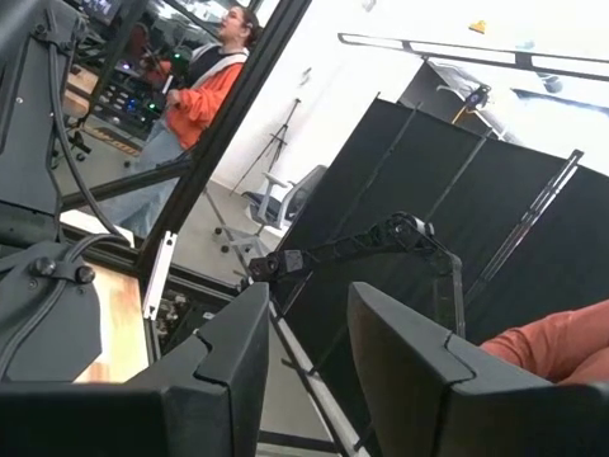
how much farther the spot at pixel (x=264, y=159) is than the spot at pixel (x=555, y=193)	2.25 metres
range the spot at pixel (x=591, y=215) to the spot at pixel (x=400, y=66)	2.65 metres
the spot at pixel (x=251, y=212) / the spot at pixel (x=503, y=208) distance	2.37 metres
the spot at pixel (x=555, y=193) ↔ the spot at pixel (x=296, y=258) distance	1.64 metres
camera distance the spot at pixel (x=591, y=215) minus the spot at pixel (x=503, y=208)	-0.29 metres
